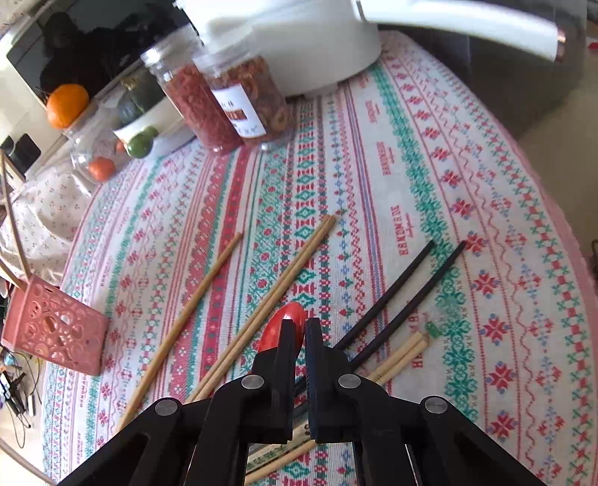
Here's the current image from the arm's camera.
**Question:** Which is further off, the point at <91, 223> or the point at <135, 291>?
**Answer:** the point at <91, 223>

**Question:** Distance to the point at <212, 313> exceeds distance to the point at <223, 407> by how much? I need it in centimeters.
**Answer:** 12.9 centimeters

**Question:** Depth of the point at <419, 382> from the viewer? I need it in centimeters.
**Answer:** 12.6 centimeters

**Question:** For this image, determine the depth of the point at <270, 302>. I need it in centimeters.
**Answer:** 17.8 centimeters

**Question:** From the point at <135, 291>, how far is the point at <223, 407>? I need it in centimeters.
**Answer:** 22.0 centimeters

